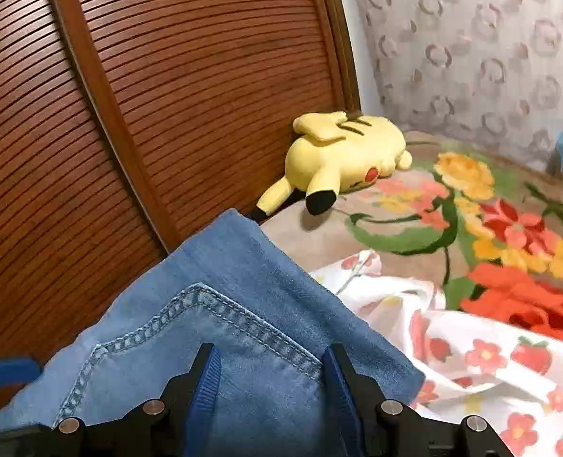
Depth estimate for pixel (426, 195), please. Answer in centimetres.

Around 68.5 cm

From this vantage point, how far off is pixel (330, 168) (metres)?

Around 0.609 m

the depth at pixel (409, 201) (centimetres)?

Around 67.3 cm

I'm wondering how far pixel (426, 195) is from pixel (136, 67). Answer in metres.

Around 0.675 m

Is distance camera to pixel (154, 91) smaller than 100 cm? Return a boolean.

True

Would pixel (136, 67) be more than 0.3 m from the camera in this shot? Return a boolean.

True

